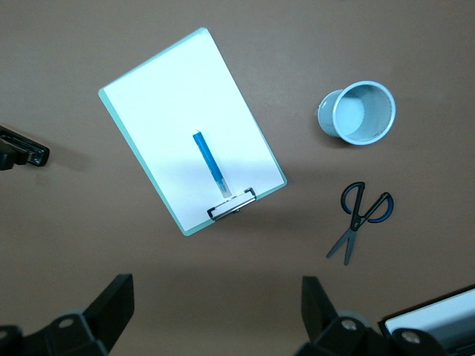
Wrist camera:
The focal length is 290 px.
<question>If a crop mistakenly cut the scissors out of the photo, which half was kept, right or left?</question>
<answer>left</answer>
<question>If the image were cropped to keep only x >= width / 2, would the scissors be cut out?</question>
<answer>no</answer>
